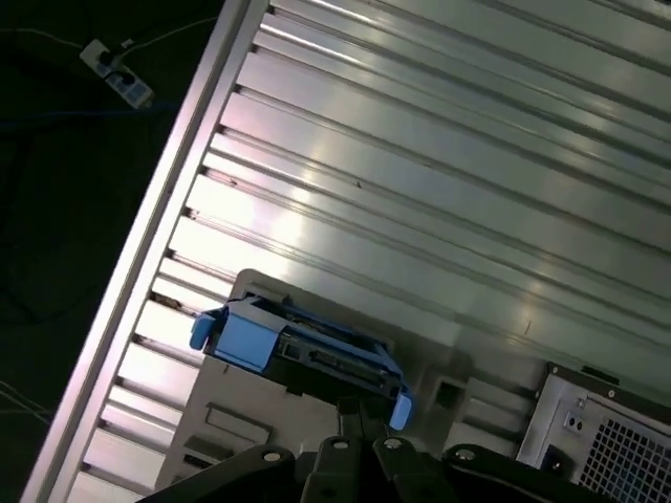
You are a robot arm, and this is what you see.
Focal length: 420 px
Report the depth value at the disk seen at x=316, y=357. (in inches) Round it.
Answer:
Depth: 8in.
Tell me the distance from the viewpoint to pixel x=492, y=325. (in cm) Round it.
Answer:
Depth: 37cm.
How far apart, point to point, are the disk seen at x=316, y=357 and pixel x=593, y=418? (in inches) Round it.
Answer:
Around 9in.
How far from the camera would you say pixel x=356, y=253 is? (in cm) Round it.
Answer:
Looks like 37cm.
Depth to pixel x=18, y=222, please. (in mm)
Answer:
I'd estimate 1186mm.
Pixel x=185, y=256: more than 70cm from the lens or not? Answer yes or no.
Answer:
No
